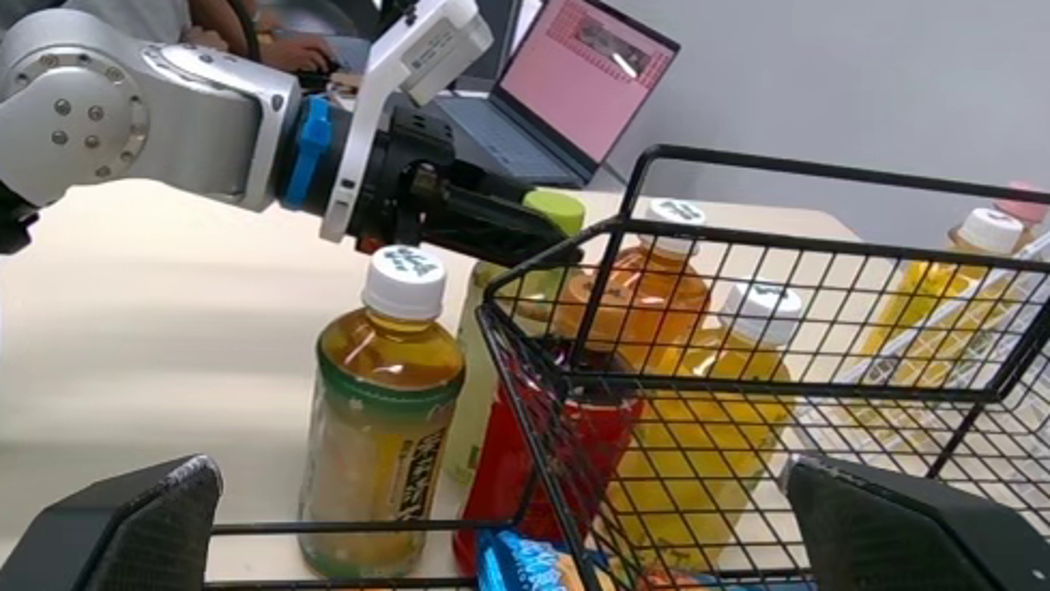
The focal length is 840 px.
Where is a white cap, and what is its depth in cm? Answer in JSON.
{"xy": [404, 286], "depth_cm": 29.6}
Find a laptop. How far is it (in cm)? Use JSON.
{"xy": [585, 67], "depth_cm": 122.7}
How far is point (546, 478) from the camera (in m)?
0.186
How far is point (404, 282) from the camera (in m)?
0.295
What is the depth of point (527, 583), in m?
0.291
